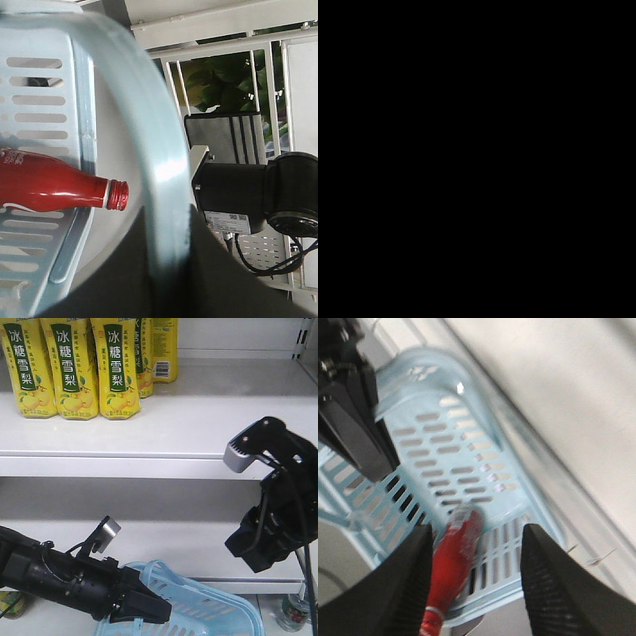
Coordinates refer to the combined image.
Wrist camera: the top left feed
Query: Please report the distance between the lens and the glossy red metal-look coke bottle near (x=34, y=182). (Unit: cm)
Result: 26.9 centimeters.
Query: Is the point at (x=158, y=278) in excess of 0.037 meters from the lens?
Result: Yes.
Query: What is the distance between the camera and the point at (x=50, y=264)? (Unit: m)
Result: 0.261 meters.
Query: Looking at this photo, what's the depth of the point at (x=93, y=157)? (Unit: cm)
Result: 30.6 centimeters.
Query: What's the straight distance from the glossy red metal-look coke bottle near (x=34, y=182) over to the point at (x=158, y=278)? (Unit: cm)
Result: 21.1 centimeters.
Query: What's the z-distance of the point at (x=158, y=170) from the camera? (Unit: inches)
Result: 3.1 inches.
